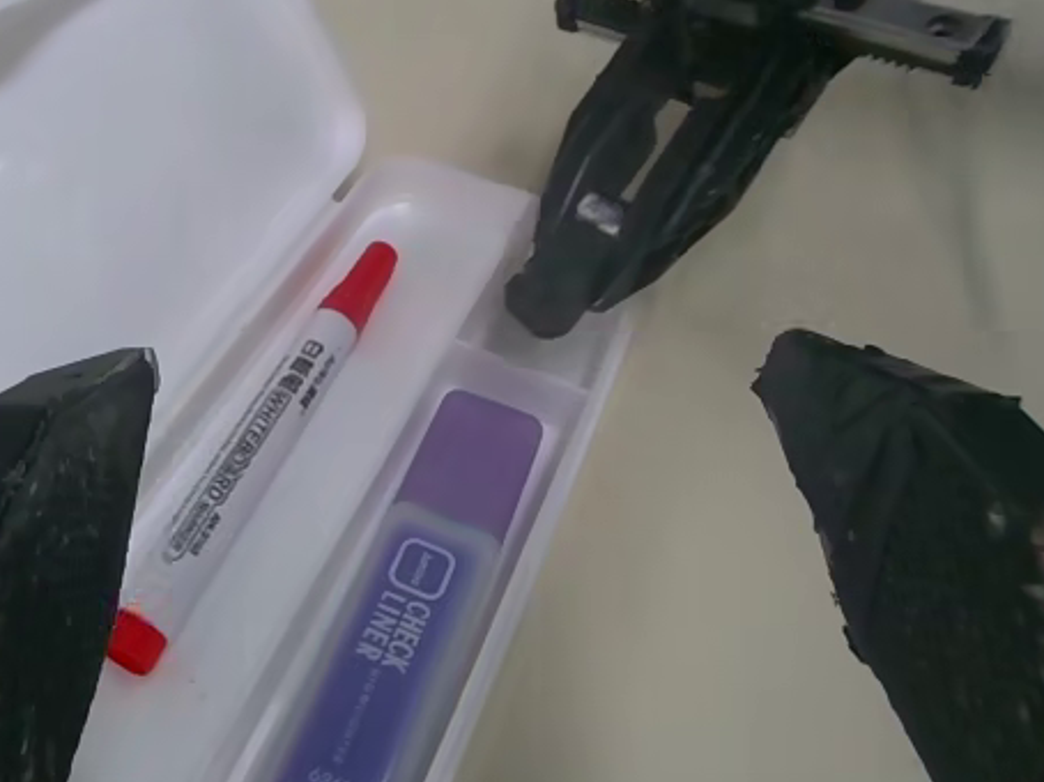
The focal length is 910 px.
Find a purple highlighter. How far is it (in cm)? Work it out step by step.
Position in the image: (371, 721)
Endpoints: (345, 607), (467, 660)
Size in the image = √((467 - 345)² + (660 - 607)²) = 133 px
Real size ≈ 2.9 cm
Distance from the camera = focal length × real size / size in the image = 910 × 2.9 / 133 = 19.8 cm
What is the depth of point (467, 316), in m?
0.258
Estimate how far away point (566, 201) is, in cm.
21.5
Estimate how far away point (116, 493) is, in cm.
8.9
